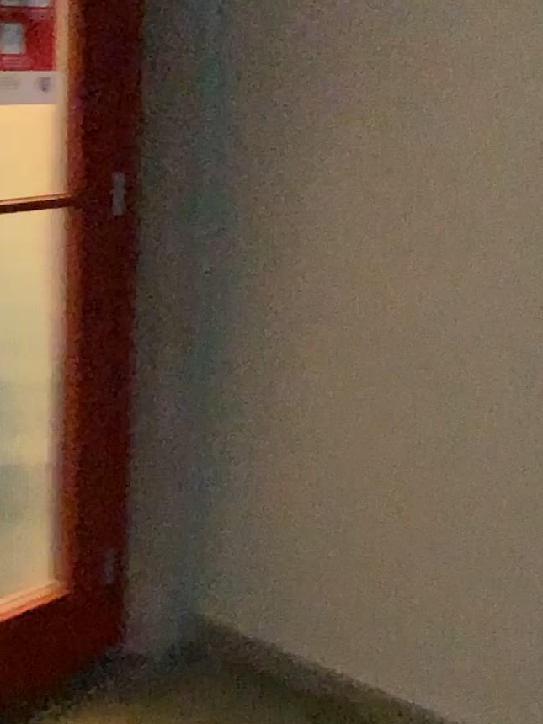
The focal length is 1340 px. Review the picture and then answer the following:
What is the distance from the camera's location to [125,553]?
3.21 m

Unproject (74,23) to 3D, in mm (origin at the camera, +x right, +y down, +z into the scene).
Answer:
(-393, -670, 2745)

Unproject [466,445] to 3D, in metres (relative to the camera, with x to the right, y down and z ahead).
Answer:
(0.39, 0.17, 2.73)

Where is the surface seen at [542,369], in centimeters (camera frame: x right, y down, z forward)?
(51, 2, 260)

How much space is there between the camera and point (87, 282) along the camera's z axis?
295cm

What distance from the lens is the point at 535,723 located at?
8.95ft

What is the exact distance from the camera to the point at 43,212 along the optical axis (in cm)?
284

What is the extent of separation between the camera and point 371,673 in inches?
117

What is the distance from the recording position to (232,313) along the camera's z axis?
303cm

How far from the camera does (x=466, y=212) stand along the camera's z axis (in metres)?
2.64

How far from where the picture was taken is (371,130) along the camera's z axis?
2.74m

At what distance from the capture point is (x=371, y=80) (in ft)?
8.93
